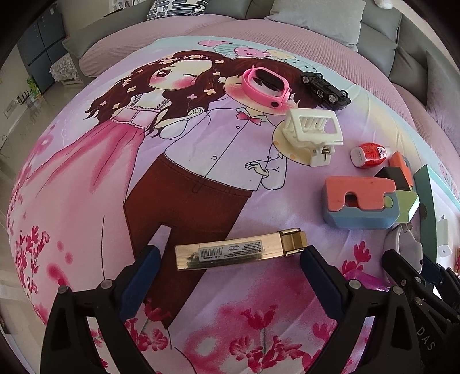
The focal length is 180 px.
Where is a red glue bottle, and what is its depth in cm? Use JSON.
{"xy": [369, 155], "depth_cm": 13.1}
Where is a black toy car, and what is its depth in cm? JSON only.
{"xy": [333, 99], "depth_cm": 15.5}
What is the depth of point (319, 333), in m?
0.087
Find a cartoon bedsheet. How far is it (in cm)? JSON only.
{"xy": [162, 153], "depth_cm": 13.7}
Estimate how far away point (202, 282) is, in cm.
10.3
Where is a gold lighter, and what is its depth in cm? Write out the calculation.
Pixel: (288, 242)
Opposite edges: (239, 238), (243, 262)
Apparent size = √((243 − 239)² + (262 − 238)²) = 24 px
Actual size ≈ 1.4 cm
Depth = focal length × actual size / apparent size = 180 × 1.4 / 24 = 10.5 cm
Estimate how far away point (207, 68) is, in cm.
18.8
